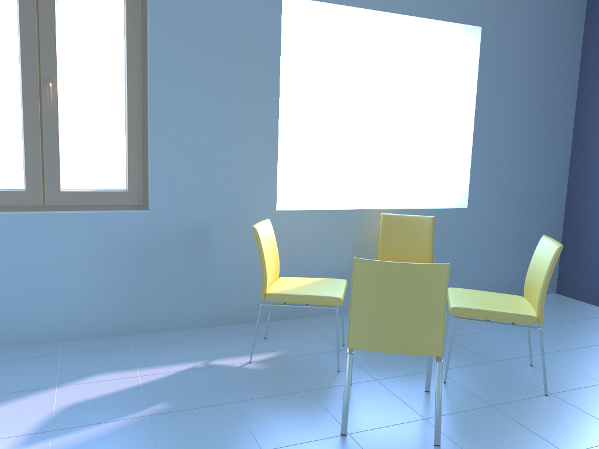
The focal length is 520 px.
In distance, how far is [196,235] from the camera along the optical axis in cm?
304

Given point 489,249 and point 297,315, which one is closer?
point 297,315

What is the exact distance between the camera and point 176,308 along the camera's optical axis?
3.06m

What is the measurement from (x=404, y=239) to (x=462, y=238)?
0.71 metres

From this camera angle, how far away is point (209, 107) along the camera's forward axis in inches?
117

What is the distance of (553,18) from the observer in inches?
151

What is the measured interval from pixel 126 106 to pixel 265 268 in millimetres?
1198

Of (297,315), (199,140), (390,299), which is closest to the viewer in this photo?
(390,299)

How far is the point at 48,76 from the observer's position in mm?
2683

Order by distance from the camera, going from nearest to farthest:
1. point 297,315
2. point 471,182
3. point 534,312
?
1. point 534,312
2. point 297,315
3. point 471,182

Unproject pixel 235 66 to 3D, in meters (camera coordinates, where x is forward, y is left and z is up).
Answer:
(2.99, 0.37, 0.91)

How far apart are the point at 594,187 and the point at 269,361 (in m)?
2.85

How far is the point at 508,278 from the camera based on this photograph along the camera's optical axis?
402 centimetres

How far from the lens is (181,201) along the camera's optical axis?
9.78 feet

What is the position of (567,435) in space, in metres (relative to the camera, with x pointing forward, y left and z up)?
(2.05, -1.06, -0.84)

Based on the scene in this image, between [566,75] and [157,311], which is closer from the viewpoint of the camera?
[157,311]

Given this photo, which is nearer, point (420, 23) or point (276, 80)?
point (276, 80)

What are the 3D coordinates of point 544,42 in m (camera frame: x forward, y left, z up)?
(3.83, -1.81, 1.34)

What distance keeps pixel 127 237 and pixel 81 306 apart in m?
0.45

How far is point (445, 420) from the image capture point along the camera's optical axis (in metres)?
2.13

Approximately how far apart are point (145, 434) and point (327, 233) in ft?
5.78

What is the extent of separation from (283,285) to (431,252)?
1.06m

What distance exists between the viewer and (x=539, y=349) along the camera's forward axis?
2.98m
